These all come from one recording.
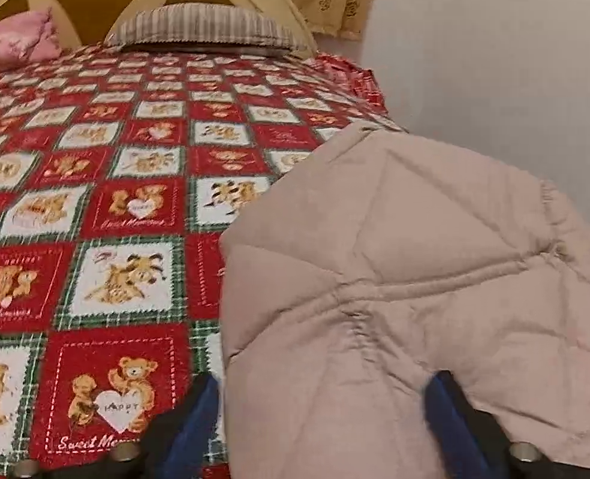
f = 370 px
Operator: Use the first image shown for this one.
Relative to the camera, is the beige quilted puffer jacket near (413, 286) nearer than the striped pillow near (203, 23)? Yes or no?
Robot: yes
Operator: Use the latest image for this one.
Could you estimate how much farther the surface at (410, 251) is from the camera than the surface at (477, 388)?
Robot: 3.0cm
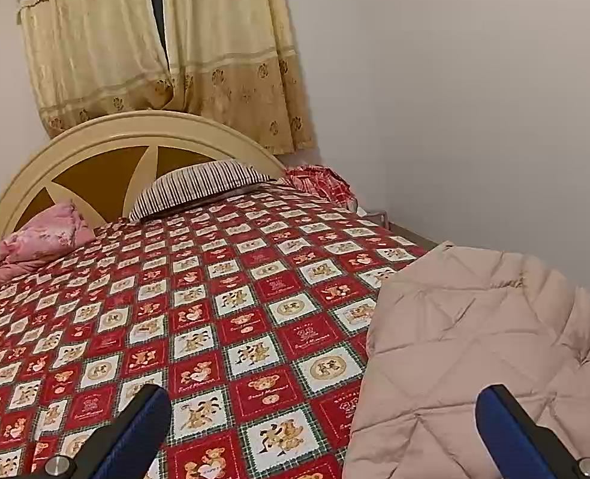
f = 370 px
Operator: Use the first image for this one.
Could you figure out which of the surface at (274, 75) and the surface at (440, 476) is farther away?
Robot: the surface at (274, 75)
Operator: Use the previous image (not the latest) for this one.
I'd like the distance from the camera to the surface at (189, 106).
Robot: 55.3cm
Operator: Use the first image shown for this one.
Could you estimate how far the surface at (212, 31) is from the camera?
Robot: 100.1cm
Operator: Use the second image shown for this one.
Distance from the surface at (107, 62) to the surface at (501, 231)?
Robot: 202.0cm
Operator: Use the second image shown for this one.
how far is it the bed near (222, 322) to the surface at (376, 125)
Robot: 178.6cm
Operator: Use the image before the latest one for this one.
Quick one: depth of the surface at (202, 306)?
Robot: 23.0cm
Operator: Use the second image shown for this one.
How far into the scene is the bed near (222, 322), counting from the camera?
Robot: 64.4cm
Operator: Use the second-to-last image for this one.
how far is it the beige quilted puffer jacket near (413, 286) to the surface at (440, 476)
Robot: 6.5cm
